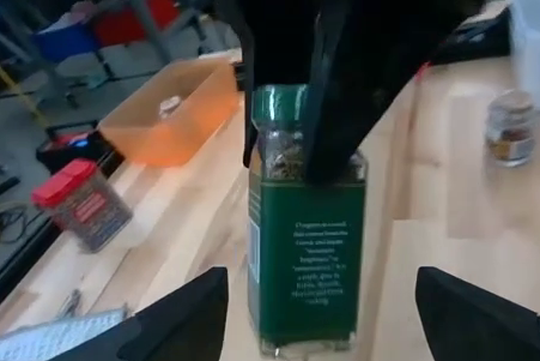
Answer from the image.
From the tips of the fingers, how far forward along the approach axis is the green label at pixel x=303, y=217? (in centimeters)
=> 4.3
